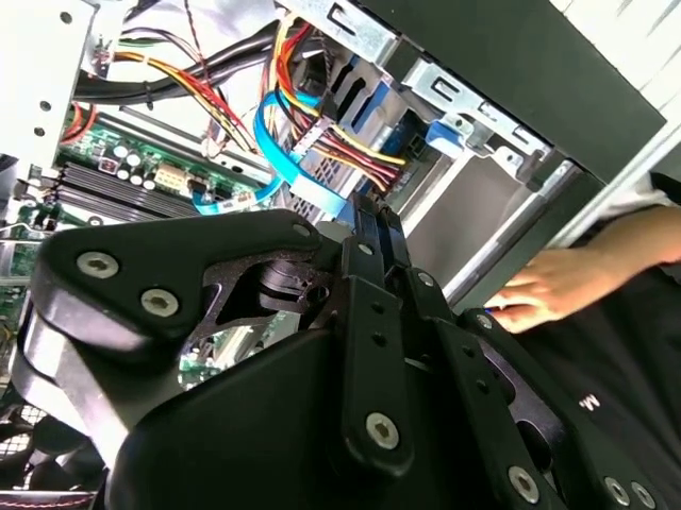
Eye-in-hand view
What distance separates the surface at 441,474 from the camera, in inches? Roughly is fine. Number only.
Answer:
3
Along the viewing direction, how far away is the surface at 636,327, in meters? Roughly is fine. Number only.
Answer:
0.55
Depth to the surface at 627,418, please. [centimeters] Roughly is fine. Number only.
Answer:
52
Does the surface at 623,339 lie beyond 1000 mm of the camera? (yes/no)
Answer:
no
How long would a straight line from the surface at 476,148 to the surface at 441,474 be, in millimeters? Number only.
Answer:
163
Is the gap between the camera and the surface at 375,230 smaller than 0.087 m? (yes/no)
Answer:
no
